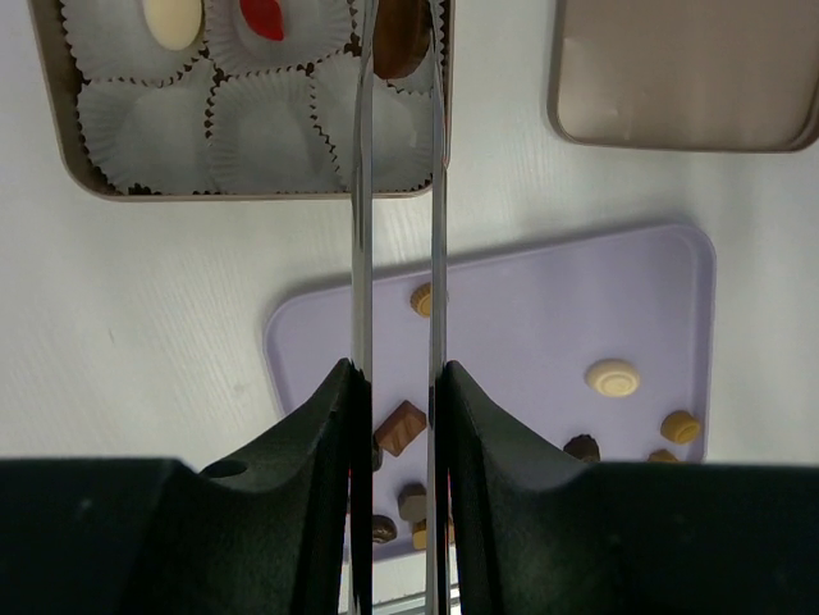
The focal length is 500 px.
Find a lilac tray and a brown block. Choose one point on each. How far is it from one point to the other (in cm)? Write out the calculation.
Lilac tray: pixel (535, 314), depth ≈ 34.5 cm
Brown block: pixel (405, 423), depth ≈ 34.3 cm
Offset in the image plane ≈ 11.6 cm
Depth offset = 34.5 - 34.3 = 0.2 cm
Distance = sqrt(offset in the image plane^2 + depth offset^2) = sqrt(11.6^2 + 0.2^2) = 11.6 cm
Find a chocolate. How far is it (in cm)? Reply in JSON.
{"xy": [584, 442], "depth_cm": 37.4}
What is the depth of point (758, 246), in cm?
35.2
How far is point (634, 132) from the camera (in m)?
0.316
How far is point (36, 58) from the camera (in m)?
0.264
